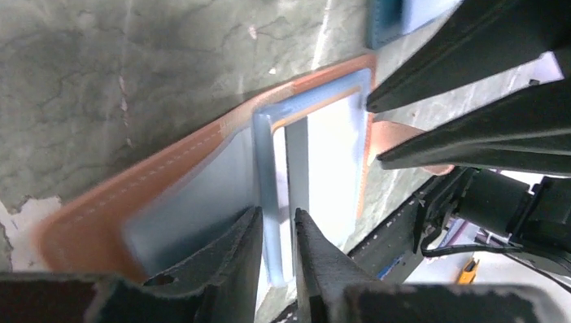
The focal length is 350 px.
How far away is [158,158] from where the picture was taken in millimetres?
111

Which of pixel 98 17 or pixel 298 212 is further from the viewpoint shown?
pixel 298 212

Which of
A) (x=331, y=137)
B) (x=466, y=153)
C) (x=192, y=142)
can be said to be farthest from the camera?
(x=331, y=137)

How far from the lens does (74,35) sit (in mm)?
84

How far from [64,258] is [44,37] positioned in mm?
59

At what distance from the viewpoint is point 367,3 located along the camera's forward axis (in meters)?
0.16

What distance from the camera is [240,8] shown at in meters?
0.11

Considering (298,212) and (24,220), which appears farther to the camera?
(298,212)

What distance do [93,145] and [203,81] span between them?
38 millimetres

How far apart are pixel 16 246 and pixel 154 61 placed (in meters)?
0.06

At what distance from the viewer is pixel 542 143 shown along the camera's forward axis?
117mm

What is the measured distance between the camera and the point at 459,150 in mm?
134

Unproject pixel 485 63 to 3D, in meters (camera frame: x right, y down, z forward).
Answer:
(0.077, -0.038, 0.134)

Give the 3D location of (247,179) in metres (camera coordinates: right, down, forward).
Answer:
(-0.015, 0.007, 0.140)

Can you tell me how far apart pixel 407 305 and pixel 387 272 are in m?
0.32

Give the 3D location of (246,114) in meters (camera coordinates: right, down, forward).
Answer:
(-0.015, -0.017, 0.132)

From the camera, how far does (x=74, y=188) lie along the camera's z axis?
9.7 centimetres

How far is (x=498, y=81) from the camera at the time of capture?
368 mm

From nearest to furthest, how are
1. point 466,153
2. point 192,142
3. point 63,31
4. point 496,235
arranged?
point 63,31
point 192,142
point 466,153
point 496,235

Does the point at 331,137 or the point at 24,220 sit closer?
the point at 24,220

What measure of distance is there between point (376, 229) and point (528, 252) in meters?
0.16

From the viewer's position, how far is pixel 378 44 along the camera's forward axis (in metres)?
0.17

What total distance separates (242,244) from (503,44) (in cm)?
11.3
